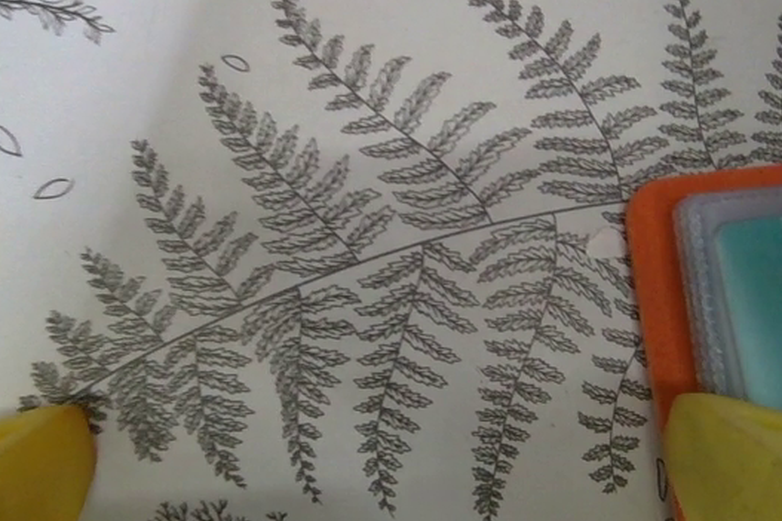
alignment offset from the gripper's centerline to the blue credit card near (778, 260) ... right 0.066 m and up 0.024 m
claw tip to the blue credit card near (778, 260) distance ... 0.072 m
